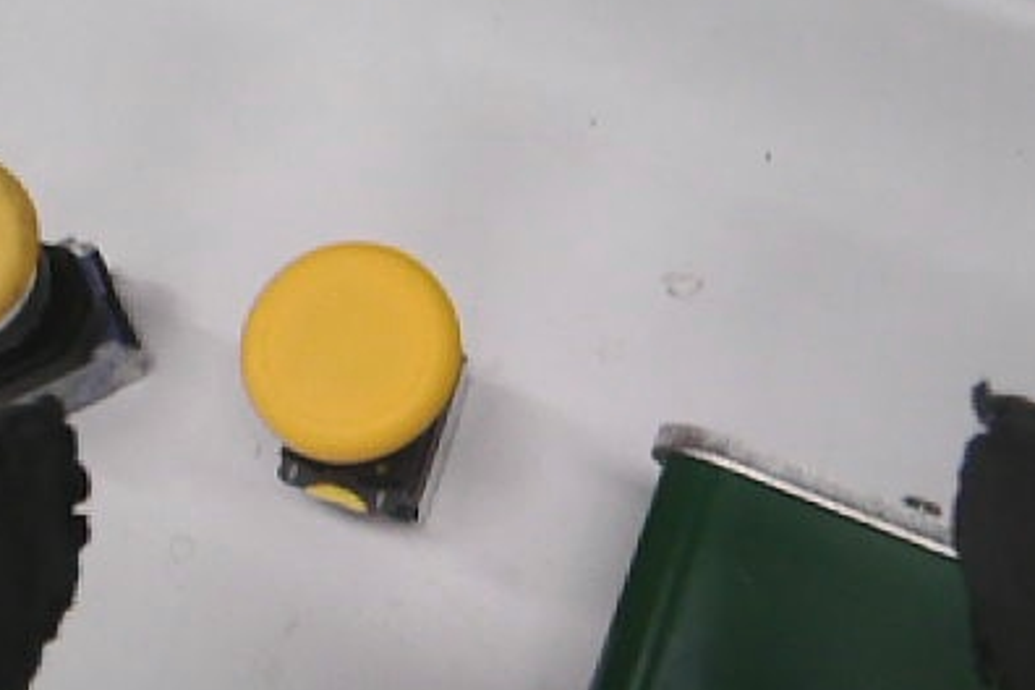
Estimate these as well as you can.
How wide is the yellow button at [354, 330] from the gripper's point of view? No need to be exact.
37 mm
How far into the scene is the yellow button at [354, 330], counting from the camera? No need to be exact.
218 mm
